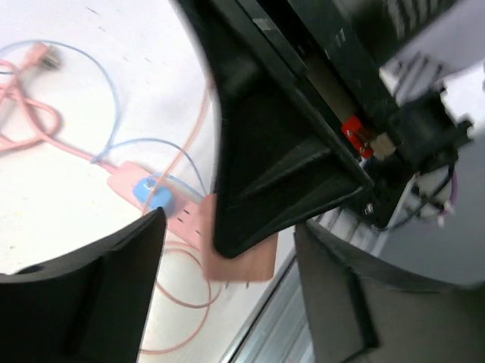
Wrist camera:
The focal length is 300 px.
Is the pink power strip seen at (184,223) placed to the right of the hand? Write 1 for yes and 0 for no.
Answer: 0
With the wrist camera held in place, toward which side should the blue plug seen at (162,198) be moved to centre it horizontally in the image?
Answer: right
